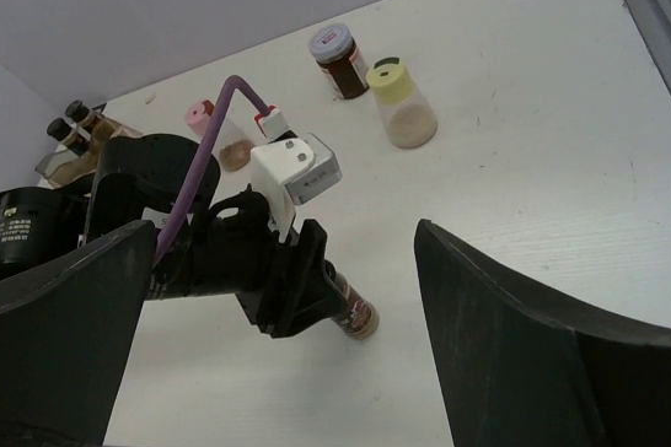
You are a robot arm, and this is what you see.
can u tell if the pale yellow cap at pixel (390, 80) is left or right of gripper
I'd say right.
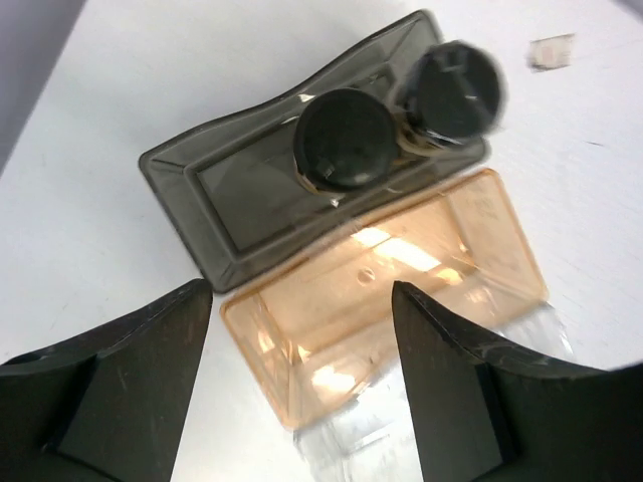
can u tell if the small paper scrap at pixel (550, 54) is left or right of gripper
I'd say right.
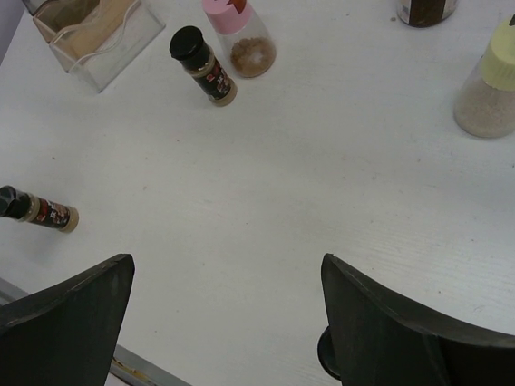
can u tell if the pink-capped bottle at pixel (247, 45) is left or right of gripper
I'd say right.
